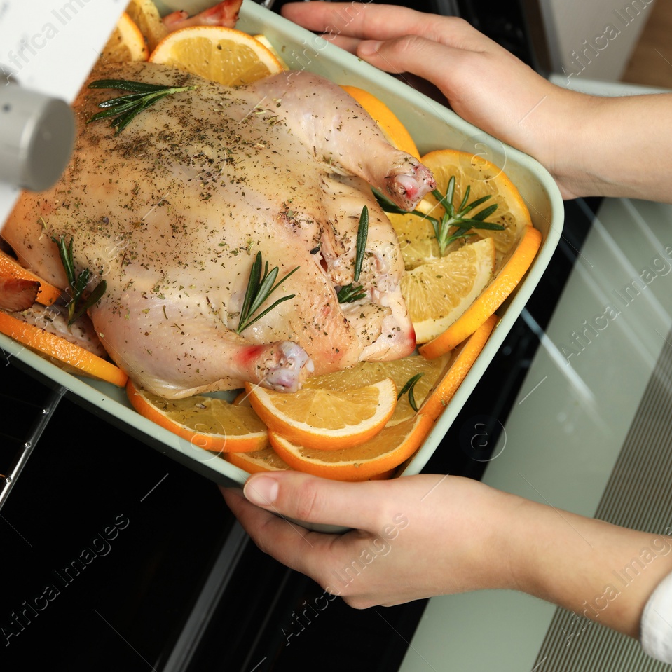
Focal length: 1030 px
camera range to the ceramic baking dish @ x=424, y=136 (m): 0.579
